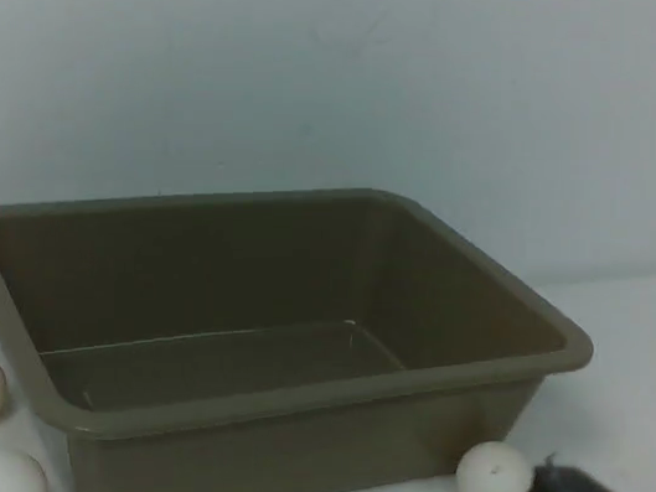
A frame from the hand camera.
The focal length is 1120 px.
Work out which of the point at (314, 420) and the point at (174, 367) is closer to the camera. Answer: the point at (314, 420)
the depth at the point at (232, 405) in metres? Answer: about 0.498 m
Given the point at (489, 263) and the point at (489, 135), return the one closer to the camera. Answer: the point at (489, 263)
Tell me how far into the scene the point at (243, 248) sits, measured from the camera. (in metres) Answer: about 0.716 m
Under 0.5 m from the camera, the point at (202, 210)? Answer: nope
